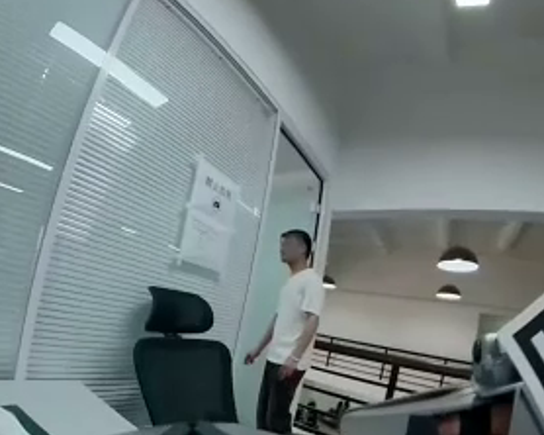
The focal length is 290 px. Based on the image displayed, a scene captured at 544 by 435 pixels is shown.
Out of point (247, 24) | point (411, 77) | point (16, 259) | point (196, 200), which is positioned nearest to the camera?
point (16, 259)

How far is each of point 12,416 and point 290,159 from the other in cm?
218.6

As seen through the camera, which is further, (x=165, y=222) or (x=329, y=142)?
(x=329, y=142)

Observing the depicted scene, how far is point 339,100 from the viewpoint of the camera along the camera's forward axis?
10.467ft

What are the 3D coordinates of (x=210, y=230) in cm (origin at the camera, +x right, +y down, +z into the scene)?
(-28.2, 5.4, 135.5)

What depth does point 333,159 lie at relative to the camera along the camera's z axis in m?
2.915

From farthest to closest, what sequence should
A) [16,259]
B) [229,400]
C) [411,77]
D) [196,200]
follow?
[411,77] > [196,200] > [229,400] > [16,259]

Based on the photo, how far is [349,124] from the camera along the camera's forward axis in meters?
3.150

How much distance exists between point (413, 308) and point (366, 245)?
1593 millimetres

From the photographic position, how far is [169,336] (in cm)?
98.0

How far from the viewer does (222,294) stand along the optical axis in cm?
142.7

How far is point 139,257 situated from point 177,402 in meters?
0.540

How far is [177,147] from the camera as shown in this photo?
120.6cm

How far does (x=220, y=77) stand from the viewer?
1500 mm

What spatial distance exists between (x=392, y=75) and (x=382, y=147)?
0.831 m

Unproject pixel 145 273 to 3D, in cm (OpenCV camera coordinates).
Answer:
(-47.1, 20.2, 102.7)

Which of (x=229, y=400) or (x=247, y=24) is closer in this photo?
(x=229, y=400)

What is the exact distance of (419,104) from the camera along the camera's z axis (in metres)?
2.863

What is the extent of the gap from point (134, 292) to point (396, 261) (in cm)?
481.6

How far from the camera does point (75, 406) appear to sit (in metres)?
0.540

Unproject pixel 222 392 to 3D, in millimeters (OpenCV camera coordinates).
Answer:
(-175, 699, 1039)

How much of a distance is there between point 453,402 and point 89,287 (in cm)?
97.0

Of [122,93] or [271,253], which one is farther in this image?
[271,253]
